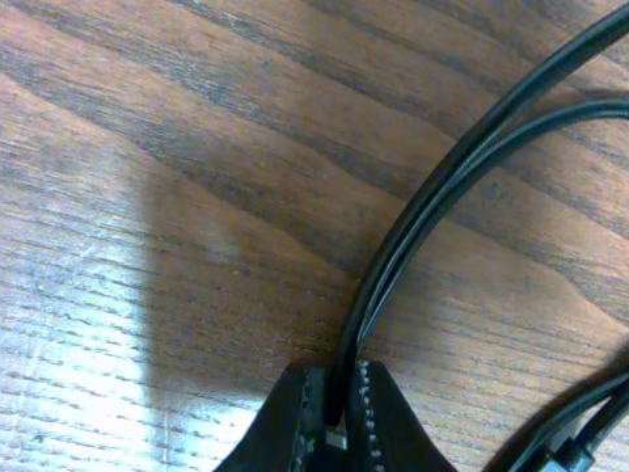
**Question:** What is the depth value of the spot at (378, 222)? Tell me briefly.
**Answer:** From where the picture was taken, the spot at (378, 222) is about 9.3 centimeters away.

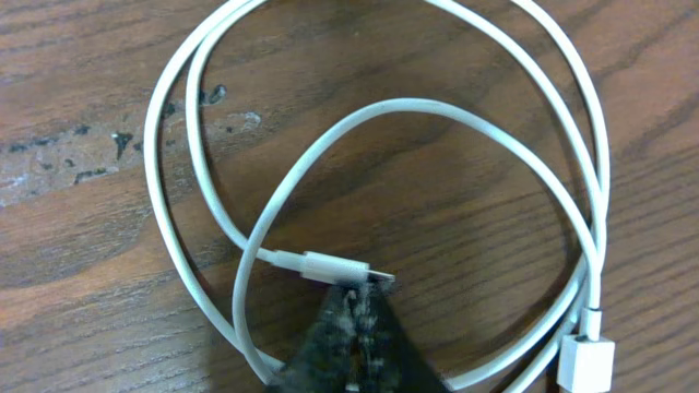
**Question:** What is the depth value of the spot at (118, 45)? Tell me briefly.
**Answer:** From where the picture was taken, the spot at (118, 45) is about 10.2 centimeters away.

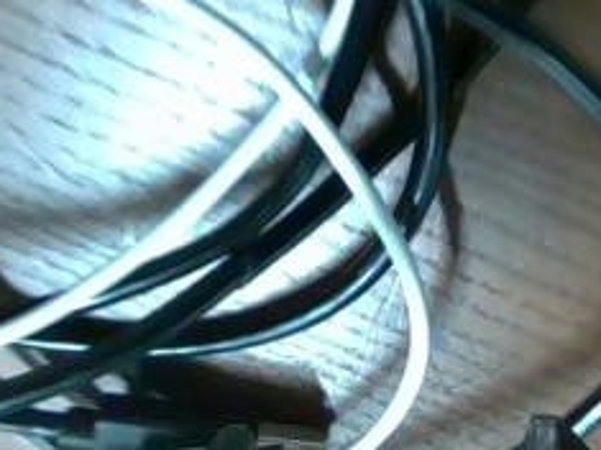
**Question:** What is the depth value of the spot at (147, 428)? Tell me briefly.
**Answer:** From where the picture was taken, the spot at (147, 428) is about 14.7 centimeters away.

